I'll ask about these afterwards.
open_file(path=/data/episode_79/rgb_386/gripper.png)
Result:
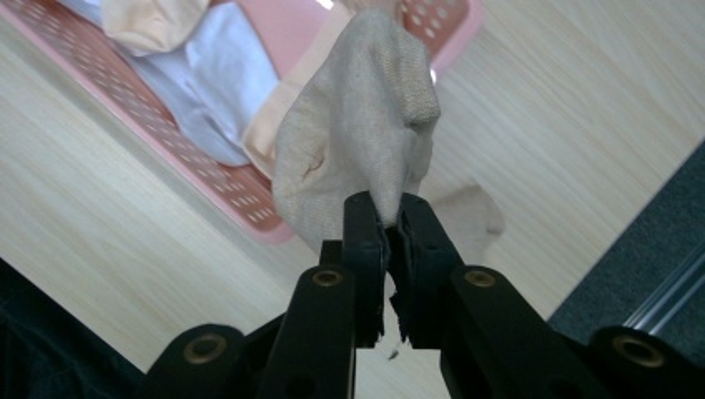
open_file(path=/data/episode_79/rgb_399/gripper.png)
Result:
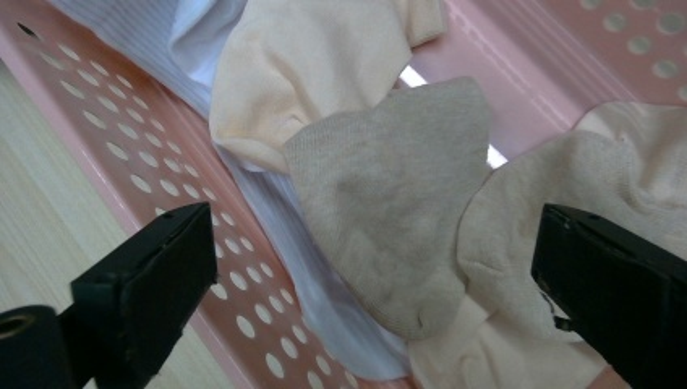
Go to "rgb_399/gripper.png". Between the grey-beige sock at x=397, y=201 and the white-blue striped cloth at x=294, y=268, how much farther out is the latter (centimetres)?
2.3 centimeters

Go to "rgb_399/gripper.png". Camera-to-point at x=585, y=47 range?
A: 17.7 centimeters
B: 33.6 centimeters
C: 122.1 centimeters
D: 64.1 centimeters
A

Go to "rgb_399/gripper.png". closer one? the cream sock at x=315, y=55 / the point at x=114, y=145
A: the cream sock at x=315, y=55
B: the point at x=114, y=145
B

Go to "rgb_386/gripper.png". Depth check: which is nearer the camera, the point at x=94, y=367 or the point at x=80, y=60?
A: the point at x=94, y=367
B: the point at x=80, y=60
B

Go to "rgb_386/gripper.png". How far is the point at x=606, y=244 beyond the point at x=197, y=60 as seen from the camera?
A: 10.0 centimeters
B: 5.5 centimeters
B

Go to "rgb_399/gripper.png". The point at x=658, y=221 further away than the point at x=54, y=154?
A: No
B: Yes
A

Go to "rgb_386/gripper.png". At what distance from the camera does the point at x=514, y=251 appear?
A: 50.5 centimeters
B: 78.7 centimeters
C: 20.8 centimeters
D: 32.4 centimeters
D

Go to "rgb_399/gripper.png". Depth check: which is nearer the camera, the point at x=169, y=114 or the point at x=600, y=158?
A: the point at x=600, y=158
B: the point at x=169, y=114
A

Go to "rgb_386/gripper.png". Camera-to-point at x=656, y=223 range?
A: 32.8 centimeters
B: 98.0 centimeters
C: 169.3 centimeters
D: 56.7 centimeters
B

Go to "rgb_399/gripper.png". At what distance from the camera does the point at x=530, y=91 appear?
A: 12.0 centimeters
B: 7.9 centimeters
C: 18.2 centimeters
C

